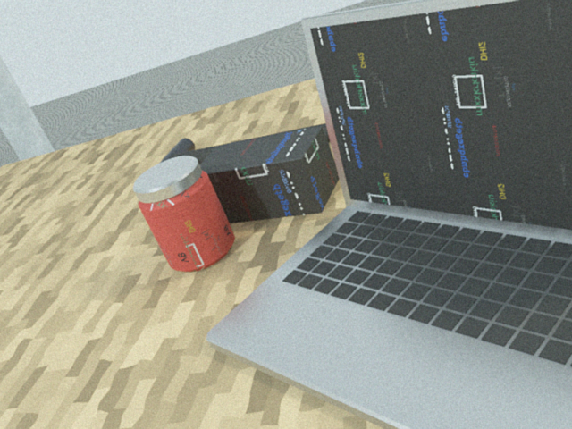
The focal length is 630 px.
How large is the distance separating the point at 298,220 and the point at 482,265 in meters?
0.229

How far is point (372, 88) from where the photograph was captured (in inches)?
21.03

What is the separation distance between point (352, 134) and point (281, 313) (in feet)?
0.580

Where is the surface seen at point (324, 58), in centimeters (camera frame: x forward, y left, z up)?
(55.6, -3.4, 13.7)

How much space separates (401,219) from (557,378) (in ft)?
0.740

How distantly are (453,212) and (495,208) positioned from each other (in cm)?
4.0

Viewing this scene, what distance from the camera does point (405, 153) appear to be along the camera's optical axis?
54.2 cm

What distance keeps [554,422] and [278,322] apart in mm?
220

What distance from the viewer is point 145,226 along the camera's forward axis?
0.781m

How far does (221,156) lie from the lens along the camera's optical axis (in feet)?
2.317

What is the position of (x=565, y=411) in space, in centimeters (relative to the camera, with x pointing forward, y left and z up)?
(35.0, -15.2, -10.8)

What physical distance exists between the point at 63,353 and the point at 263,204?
25.0 cm

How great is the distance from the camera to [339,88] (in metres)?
0.560

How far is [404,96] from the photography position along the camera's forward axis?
0.515 meters

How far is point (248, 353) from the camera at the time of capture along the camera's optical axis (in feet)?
1.586

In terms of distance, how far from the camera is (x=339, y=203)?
662 mm

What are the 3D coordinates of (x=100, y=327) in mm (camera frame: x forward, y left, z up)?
(613, 182, -111)

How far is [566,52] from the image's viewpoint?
41.0cm
